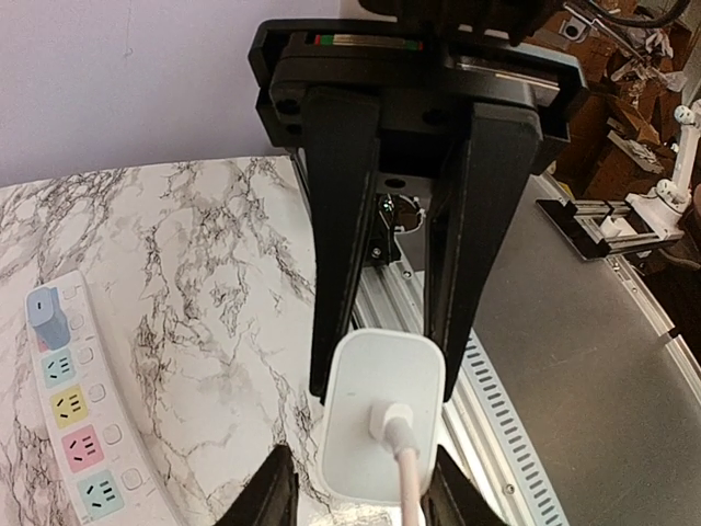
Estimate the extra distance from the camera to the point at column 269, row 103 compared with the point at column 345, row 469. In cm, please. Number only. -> 2.5
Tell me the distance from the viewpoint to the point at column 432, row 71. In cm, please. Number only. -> 8.4
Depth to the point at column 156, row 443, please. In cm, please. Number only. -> 26.6
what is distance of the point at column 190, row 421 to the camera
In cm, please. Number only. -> 28.9
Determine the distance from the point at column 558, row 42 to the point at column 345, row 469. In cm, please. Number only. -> 83.3
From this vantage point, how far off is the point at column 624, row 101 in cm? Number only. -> 225.9
